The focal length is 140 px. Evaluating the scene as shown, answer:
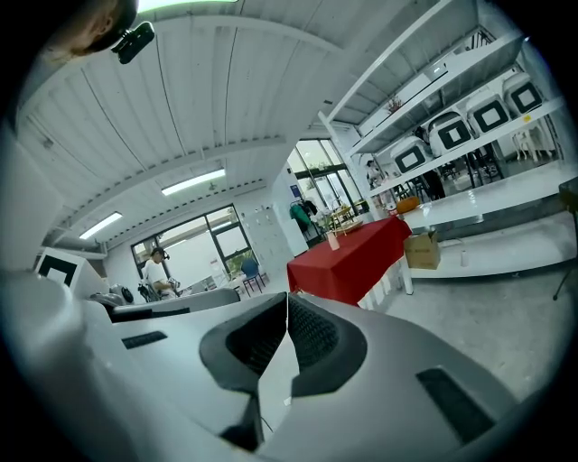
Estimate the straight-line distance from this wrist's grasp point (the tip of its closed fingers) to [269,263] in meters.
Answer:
3.559

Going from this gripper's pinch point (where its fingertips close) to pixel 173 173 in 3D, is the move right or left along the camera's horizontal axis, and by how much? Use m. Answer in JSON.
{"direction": "left", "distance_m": 2.151}

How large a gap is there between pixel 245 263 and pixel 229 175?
2.223m

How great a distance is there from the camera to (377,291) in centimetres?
130.7

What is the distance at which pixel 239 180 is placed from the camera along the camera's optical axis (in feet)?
11.733

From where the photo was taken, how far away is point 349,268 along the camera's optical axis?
662 millimetres

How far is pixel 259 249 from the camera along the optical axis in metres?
3.496

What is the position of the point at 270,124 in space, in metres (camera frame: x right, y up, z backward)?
(-0.336, 1.870, -2.099)

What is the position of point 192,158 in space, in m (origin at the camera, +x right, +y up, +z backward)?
(-1.586, 1.150, -1.836)

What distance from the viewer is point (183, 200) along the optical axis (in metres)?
3.083

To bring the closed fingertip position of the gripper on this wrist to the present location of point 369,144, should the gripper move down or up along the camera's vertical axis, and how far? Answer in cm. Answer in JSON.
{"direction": "up", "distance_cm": 84.0}

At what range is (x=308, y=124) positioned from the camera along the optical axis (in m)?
2.028

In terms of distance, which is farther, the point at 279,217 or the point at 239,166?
the point at 279,217

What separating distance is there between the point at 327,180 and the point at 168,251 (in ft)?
20.678

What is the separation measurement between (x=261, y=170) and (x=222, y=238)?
7.485ft

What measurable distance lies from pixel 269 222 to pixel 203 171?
2.031 m

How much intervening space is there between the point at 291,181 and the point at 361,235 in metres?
4.175

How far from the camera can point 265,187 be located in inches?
170.09

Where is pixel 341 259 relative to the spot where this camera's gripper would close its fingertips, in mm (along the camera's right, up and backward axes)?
(276, -108, -559)

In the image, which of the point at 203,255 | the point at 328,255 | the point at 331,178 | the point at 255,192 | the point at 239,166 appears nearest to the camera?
the point at 328,255

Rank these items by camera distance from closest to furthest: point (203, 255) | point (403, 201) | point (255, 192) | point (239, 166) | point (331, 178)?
point (403, 201) → point (239, 166) → point (203, 255) → point (255, 192) → point (331, 178)

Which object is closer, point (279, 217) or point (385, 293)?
point (385, 293)

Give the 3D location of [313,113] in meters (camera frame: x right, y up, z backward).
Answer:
(0.397, 1.854, -1.806)

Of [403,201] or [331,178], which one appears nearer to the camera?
[403,201]

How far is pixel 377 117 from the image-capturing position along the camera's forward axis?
409.3 centimetres

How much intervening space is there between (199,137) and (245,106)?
33.13 inches

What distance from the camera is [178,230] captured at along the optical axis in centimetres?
333.5
